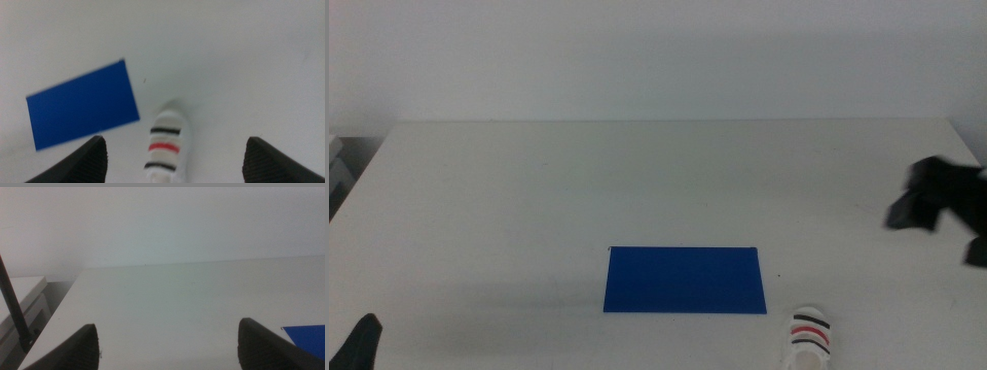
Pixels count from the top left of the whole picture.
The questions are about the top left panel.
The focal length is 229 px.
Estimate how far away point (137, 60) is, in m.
0.347
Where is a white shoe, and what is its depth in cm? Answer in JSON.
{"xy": [167, 145], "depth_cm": 27.5}
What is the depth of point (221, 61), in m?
0.304
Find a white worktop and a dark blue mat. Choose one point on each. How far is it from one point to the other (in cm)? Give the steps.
White worktop: at (244, 60), depth ~ 29.4 cm
Dark blue mat: at (81, 104), depth ~ 37.4 cm
Offset in the image plane ~ 24.3 cm
Depth offset = 37.4 - 29.4 = 8.0 cm
Distance = sqrt(offset in the image plane**2 + depth offset**2) = sqrt(24.3**2 + 8.0**2) = 25.6 cm
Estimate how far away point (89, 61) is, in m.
0.376
